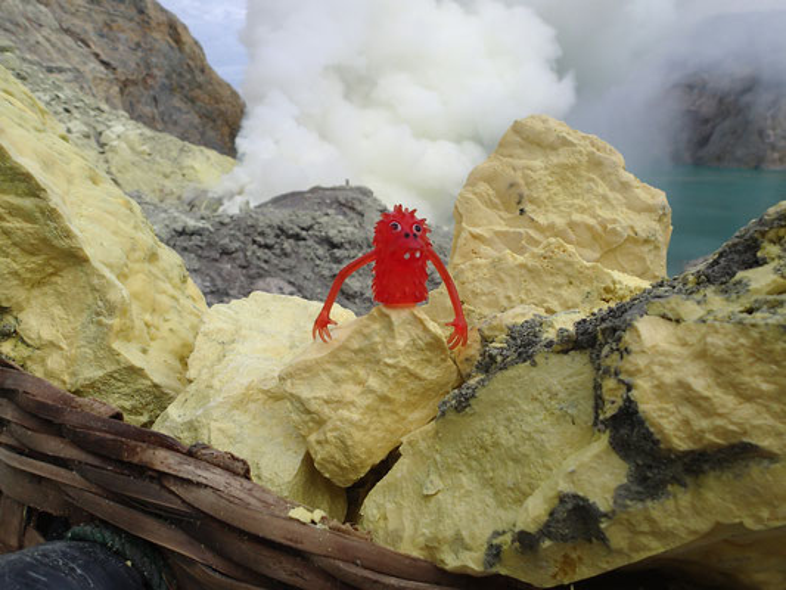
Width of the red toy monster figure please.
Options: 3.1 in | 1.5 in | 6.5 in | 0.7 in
3.1 in
